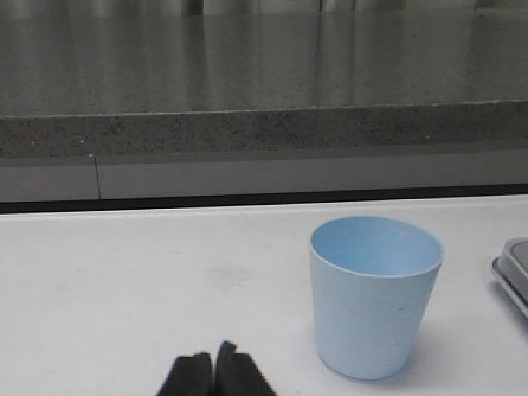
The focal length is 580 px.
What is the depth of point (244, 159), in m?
0.56
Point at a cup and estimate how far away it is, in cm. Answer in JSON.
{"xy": [373, 298], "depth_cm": 32.2}
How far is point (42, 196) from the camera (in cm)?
57.4
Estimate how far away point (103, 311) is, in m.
0.43
